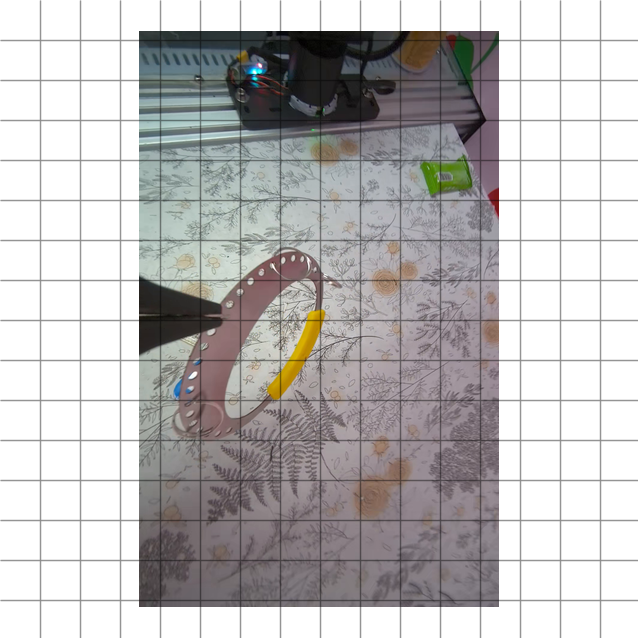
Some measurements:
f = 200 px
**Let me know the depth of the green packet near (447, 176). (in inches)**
About 12.6 inches

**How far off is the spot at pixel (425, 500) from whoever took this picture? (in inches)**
About 9.9 inches

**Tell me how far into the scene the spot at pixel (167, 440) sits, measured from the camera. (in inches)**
About 7.9 inches

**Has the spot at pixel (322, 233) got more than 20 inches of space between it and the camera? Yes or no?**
No

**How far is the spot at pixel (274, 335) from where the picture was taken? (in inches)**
About 9.4 inches

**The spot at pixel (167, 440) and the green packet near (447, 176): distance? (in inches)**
About 19.4 inches

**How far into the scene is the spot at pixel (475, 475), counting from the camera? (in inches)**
About 10.7 inches

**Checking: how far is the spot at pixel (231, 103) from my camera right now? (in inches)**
About 10.6 inches

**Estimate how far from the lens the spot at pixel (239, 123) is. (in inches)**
About 10.5 inches

